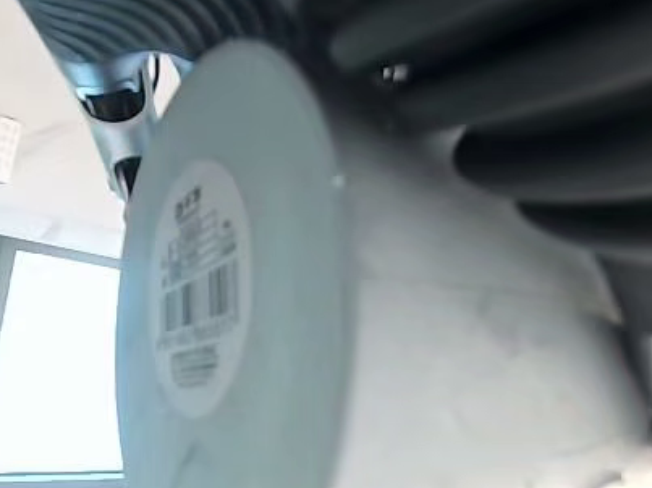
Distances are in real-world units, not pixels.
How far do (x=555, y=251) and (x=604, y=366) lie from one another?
1.7 cm

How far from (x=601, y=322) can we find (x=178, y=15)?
0.254 ft

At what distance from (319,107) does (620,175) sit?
0.113 ft

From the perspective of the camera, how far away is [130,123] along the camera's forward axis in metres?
0.123

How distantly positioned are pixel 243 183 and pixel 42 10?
48mm

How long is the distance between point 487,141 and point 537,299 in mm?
22

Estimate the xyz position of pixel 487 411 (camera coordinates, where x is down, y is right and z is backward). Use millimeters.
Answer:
(21, 21, -63)

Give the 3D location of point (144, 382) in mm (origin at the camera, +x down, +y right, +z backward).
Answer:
(27, -35, -92)

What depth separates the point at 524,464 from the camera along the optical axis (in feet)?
0.213

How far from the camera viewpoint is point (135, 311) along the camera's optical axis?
9.7 centimetres

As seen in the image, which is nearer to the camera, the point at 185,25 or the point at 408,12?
the point at 408,12

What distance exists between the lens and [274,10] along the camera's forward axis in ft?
0.231

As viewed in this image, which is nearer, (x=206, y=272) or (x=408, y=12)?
(x=408, y=12)

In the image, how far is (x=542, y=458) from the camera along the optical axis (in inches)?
2.60

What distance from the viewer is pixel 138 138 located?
12.7 centimetres

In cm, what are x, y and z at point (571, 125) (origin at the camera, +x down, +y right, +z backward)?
(-1.3, 2.7, -5.6)

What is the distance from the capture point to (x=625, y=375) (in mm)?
71

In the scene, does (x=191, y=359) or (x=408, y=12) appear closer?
(x=408, y=12)

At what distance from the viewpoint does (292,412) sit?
6.3cm

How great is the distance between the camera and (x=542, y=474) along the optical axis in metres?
0.066
